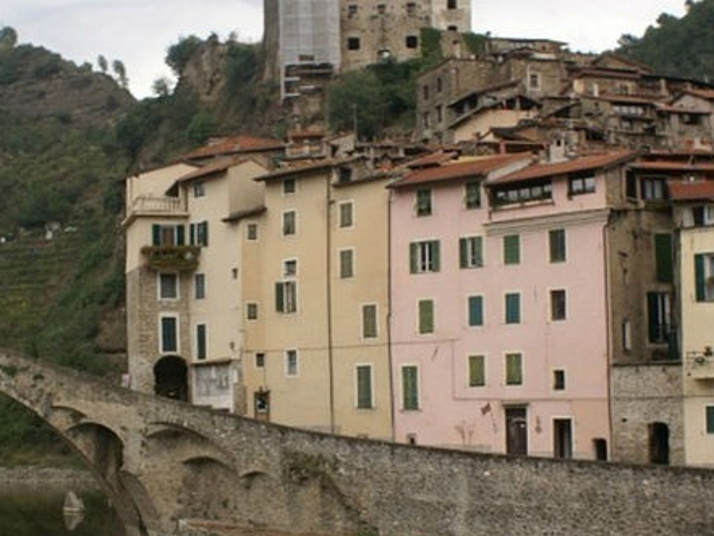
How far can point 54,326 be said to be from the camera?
71.7 meters

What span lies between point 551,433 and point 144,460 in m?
11.9

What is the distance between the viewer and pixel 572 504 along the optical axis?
102ft

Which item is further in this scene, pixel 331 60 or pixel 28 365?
pixel 331 60

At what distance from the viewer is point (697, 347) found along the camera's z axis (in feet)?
105

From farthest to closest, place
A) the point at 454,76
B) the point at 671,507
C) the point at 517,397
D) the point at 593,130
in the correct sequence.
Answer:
the point at 454,76 → the point at 593,130 → the point at 517,397 → the point at 671,507

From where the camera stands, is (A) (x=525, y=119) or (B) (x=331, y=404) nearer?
(B) (x=331, y=404)

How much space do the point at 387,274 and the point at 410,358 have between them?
2702mm

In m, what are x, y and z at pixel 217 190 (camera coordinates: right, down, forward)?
(-4.79, -2.67, 43.51)

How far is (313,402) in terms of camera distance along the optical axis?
1587 inches

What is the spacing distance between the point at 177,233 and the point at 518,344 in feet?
47.1

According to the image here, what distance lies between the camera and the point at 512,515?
31913 millimetres

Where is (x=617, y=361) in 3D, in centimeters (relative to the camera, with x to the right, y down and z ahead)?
(688, 250, 3409)

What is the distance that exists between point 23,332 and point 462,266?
141 feet

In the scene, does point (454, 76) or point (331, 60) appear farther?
point (331, 60)

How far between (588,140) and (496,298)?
10342 mm

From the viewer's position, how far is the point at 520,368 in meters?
35.6

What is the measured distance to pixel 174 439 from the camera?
37227mm

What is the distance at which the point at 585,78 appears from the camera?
59738 mm

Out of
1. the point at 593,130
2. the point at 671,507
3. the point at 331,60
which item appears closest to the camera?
the point at 671,507

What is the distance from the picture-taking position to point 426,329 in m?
37.5

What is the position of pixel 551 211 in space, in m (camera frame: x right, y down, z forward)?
(5.30, -1.54, 35.37)

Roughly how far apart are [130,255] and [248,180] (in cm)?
573
